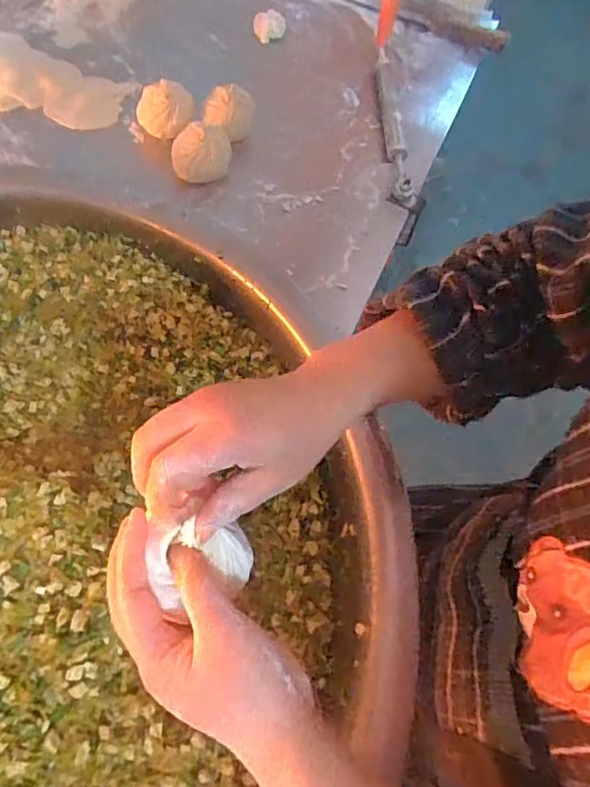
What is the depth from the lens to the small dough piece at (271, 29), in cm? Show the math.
Opposite edges: (269, 9), (269, 43)
Physical span across the view ≈ 5.2 cm
Span in pixels = 43 − 9 = 34 px
Focal length ≈ 550 px
Distance = focal length × physical span ÷ span in pixels = 550 × 5.2 ÷ 34 = 84.1 cm
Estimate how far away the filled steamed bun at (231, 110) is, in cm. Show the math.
Opposite edges: (207, 97), (251, 127)
Physical span across the view ≈ 6.8 cm
Span in pixels = √((251 − 207)² + (127 − 97)²) = 53 px
Distance = focal length × physical span ÷ span in pixels = 550 × 6.8 ÷ 53 = 70.6 cm
